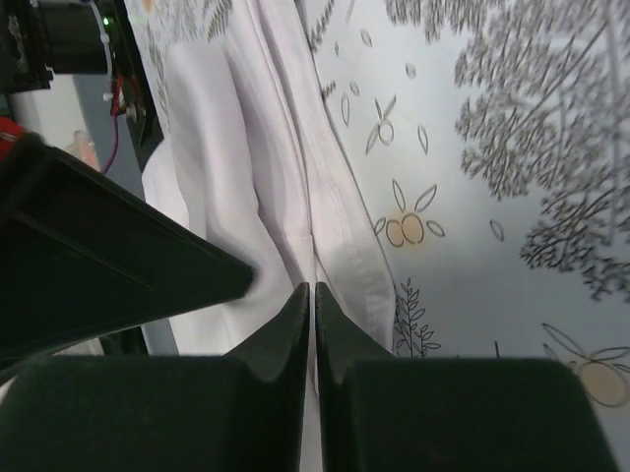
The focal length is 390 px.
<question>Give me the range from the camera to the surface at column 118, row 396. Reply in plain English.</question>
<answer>Approximately 3.2 cm.</answer>
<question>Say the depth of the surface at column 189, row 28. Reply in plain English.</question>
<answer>Around 23.1 cm.</answer>
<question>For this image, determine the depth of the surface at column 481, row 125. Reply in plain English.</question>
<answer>9.5 cm or so.</answer>
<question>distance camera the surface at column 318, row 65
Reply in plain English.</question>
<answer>Somewhere near 14.1 cm.</answer>
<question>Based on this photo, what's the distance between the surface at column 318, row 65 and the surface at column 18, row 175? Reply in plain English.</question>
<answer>Roughly 10.4 cm in a straight line.</answer>
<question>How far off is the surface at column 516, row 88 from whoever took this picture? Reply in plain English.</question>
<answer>I'd estimate 8.6 cm.</answer>
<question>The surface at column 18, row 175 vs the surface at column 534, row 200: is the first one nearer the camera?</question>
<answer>no</answer>
